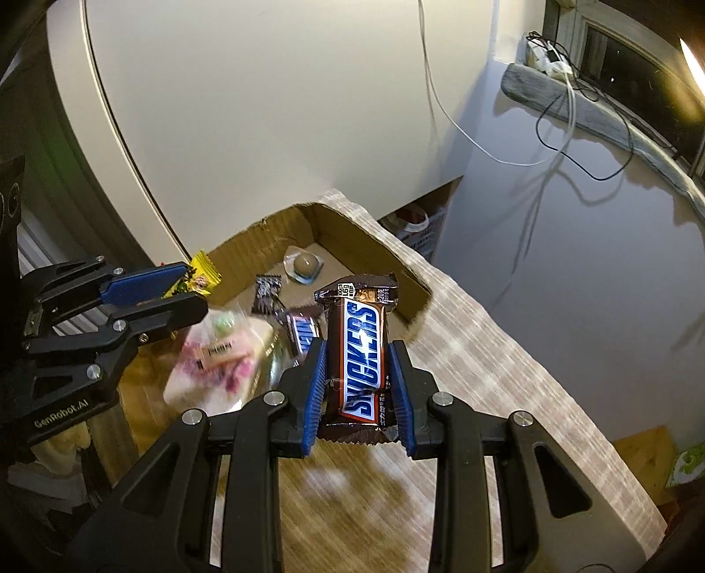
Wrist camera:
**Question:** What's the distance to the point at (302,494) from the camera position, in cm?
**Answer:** around 16.3 centimeters

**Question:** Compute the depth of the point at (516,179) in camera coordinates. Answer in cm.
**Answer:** around 50.5 centimeters

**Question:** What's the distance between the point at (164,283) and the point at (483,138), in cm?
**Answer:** around 65.1 centimeters

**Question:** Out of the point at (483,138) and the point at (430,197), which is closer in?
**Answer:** the point at (483,138)

